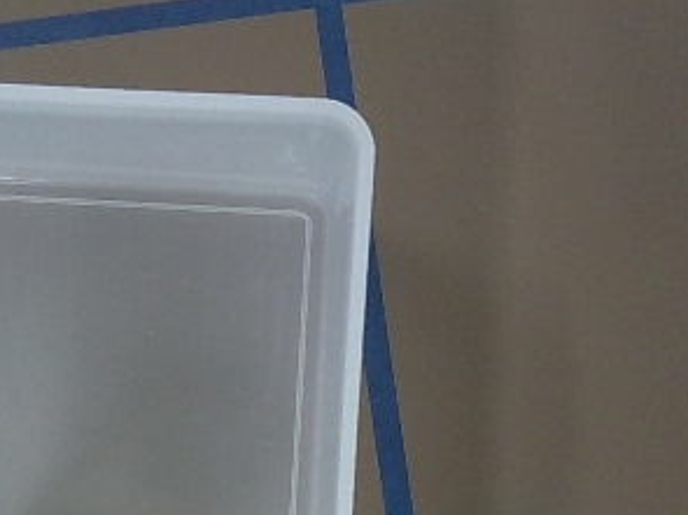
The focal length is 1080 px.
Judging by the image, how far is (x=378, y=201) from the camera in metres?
0.397

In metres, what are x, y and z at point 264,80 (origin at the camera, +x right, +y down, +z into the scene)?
(-0.029, -0.065, 0.401)

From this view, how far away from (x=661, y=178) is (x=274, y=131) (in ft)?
0.528

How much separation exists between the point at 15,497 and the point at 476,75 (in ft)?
0.743

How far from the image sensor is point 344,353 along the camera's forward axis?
295mm

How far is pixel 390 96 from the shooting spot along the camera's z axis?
1.316 ft

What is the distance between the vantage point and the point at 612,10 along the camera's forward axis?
40.7 centimetres

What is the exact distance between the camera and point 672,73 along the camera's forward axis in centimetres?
40.5

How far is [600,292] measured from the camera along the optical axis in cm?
39.5

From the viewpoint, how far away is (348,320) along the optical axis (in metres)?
0.295

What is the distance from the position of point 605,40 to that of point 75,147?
19.6 centimetres

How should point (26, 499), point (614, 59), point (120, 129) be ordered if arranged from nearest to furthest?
point (120, 129)
point (26, 499)
point (614, 59)

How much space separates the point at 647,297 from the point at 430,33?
124 millimetres

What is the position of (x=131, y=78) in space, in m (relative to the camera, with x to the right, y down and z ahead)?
(-0.078, -0.066, 0.400)

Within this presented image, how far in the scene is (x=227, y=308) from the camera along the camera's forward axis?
0.389m

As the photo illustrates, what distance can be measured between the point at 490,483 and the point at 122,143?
0.175 m

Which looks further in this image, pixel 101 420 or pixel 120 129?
pixel 101 420

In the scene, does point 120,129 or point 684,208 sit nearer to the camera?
point 120,129

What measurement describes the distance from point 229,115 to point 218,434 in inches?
5.30

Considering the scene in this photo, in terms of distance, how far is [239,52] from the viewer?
40.2 cm

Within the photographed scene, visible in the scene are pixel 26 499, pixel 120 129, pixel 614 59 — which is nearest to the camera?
pixel 120 129

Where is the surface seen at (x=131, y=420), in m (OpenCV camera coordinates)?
(-0.076, 0.059, 0.384)
